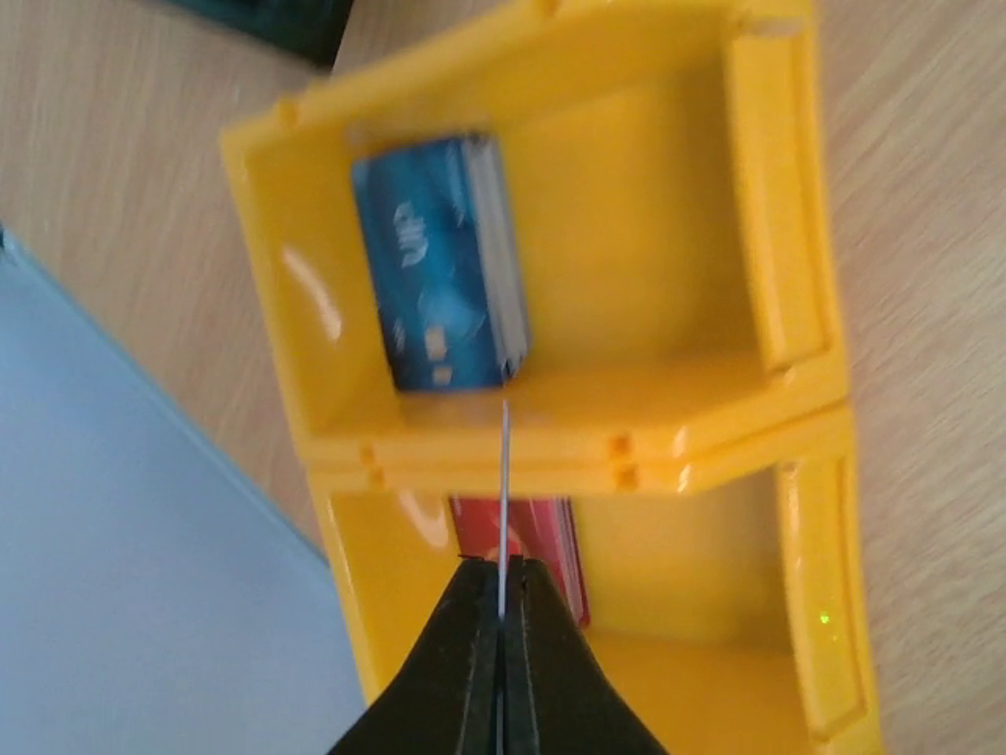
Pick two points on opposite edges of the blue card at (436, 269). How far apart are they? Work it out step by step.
Real size ≈ 5.8 cm
Endpoints: (373, 282), (516, 253)
Apparent size = √((516 − 373)² + (282 − 253)²) = 146 px
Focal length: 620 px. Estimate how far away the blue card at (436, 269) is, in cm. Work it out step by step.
Distance = focal length × real size ÷ apparent size = 620 × 5.8 ÷ 146 = 24.6 cm
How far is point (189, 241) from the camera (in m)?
0.337
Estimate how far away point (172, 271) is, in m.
0.351
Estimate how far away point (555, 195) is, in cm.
23.3
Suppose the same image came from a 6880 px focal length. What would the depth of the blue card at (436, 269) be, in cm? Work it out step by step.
Distance = focal length × real size ÷ apparent size = 6880 × 5.8 ÷ 146 = 273.3 cm
